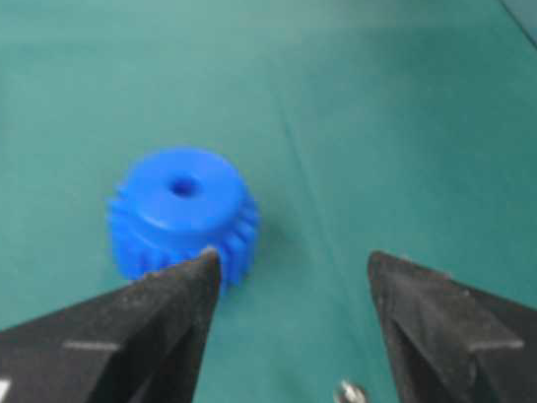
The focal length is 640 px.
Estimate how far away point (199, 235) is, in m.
0.26
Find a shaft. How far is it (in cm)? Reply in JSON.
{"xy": [351, 400], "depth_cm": 25.1}
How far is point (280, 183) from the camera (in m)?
0.34
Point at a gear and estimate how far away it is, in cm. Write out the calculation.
Location: (183, 218)
Endpoints: (109, 206), (257, 227)
Apparent span = sqrt((257 - 109)^2 + (227 - 206)^2) = 149 px
Actual span ≈ 6.5 cm
Depth = focal length * actual span / apparent span = 640 * 6.5 / 149 = 27.9 cm
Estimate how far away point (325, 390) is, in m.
0.26
